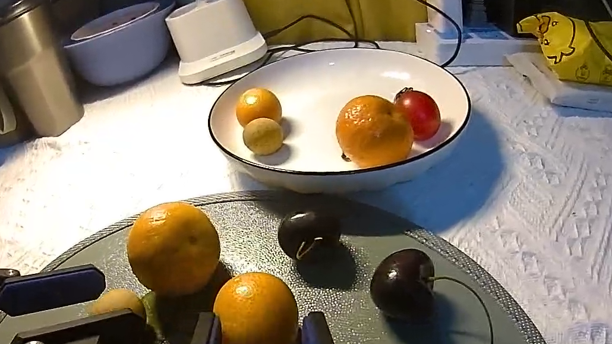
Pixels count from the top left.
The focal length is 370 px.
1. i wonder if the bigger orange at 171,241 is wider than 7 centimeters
Nope
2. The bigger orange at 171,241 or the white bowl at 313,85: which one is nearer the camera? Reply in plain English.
The bigger orange, by the look of it.
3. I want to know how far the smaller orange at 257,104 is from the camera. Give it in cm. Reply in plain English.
Approximately 24.1 centimeters.
